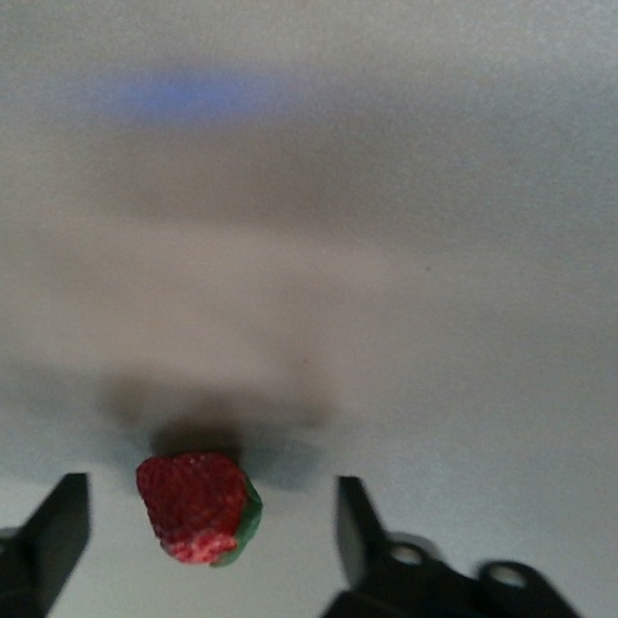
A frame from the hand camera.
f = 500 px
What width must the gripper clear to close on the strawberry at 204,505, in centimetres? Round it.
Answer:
Roughly 3 centimetres.
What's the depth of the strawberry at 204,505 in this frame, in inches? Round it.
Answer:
Roughly 5 inches.
